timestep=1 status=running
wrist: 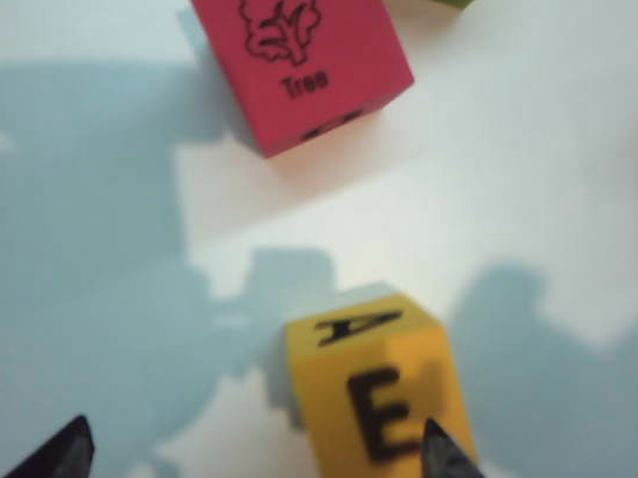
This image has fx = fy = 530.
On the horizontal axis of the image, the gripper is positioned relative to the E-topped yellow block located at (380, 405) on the left.
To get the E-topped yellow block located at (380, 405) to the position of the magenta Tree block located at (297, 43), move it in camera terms 2.6 centimetres to the left, 10.8 centimetres up and 1.4 centimetres back.
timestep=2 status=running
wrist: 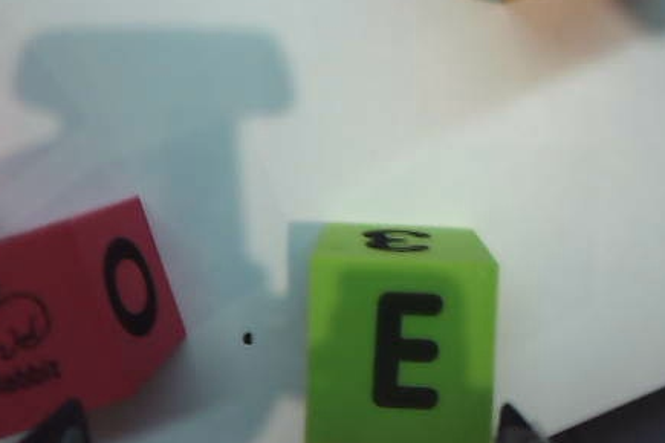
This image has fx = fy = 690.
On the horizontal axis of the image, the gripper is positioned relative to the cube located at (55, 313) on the right.
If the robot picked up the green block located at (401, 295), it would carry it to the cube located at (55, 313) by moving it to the left in the frame.
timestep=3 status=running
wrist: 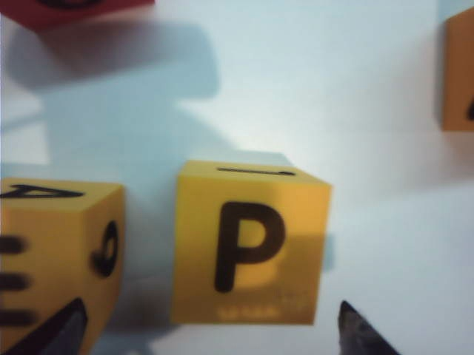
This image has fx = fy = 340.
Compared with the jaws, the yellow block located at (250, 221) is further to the right in the image.
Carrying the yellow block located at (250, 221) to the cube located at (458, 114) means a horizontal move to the right in the frame.
